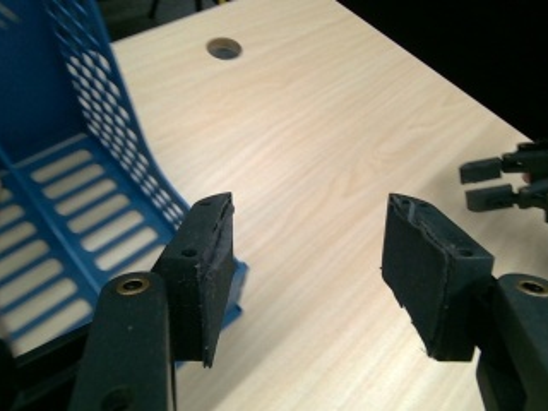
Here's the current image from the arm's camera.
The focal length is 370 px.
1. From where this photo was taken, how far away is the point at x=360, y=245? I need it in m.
0.389
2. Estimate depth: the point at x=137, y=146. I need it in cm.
29.6
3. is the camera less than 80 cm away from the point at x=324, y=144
Yep.
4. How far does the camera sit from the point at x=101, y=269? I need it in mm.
334
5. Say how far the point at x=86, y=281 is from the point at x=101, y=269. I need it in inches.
0.6
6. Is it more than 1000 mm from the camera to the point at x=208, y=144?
Nope.
